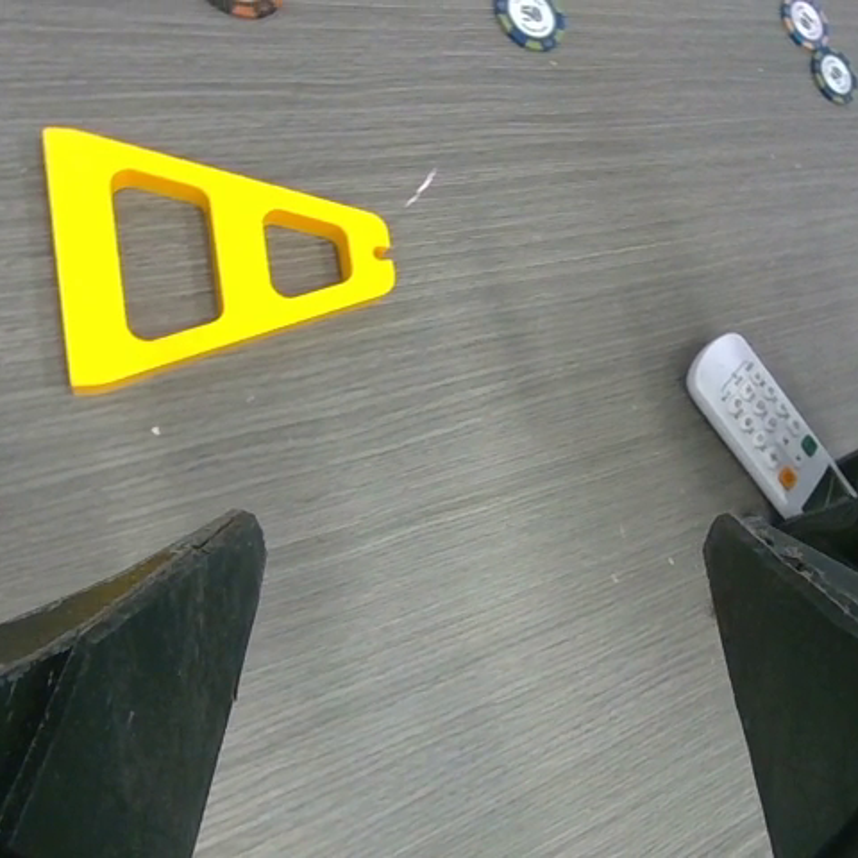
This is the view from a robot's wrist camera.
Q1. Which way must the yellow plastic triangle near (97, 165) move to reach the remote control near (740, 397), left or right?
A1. right

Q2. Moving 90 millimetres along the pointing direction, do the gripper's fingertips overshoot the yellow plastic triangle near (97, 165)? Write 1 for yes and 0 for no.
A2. 0

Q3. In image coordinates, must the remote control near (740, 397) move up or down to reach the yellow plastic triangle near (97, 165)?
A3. up

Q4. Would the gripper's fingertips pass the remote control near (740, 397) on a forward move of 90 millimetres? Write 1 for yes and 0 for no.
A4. 0

